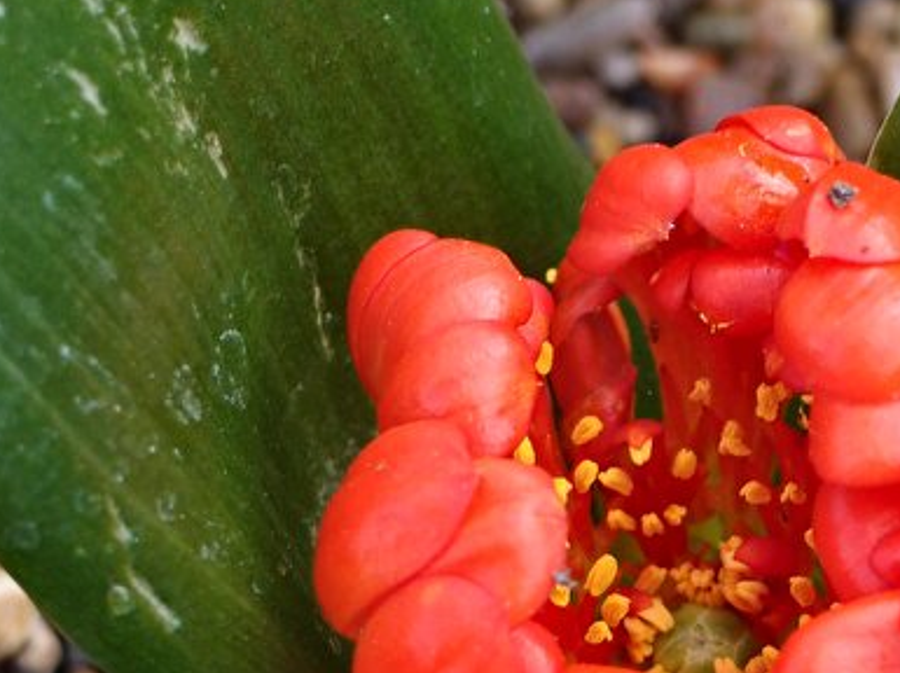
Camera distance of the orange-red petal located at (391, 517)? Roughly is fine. 179 millimeters.
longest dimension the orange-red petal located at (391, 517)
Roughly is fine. 12 millimeters.
